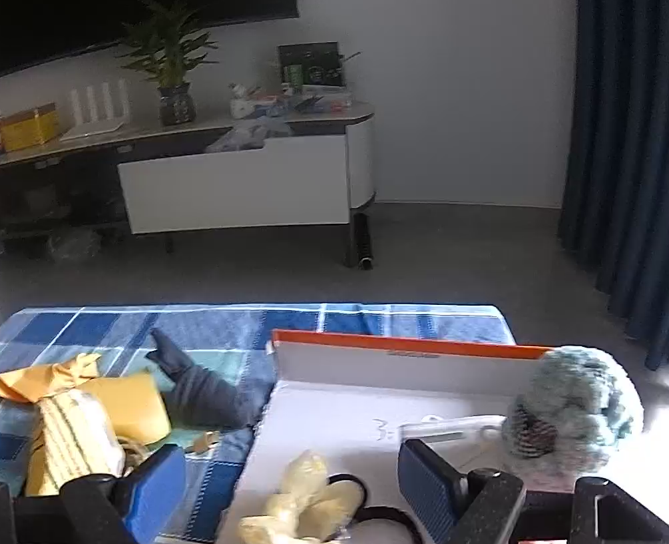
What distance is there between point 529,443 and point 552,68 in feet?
5.060

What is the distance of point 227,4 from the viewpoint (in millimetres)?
1343

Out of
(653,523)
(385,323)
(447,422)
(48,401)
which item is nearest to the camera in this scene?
(653,523)

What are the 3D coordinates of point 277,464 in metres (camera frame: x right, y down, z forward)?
(-0.038, 0.130, 0.317)

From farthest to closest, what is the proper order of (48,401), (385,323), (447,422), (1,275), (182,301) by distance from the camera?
1. (1,275)
2. (182,301)
3. (385,323)
4. (447,422)
5. (48,401)

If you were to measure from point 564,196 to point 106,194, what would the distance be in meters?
1.440

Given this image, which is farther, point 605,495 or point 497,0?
point 497,0

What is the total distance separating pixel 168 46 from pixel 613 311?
1.403 m

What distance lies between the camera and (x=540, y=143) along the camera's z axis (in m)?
1.550

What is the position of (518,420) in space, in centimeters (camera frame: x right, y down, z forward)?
(10.1, 7.7, 24.7)

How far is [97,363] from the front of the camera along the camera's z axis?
0.432 metres

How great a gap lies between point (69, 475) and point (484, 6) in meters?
1.611

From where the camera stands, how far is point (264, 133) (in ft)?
3.983

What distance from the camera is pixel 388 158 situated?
5.326 feet

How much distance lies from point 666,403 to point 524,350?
31.19 inches

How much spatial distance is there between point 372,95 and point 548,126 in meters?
0.596

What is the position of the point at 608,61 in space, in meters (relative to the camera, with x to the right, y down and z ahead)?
(0.760, -0.599, 1.135)

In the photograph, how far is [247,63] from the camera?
147.5cm

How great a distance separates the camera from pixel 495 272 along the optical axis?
1394mm

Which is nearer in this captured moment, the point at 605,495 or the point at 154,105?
the point at 605,495

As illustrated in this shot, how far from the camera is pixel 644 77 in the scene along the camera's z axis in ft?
3.144

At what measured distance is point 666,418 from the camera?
82.9 cm
